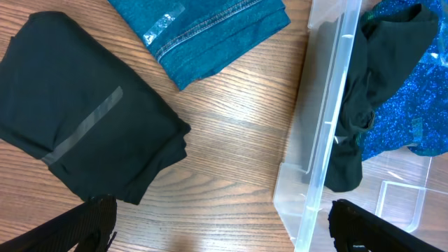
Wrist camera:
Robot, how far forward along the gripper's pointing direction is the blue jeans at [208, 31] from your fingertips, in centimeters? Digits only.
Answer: 23.3
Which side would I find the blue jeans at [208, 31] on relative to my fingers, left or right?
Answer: left
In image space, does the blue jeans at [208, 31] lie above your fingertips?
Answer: yes
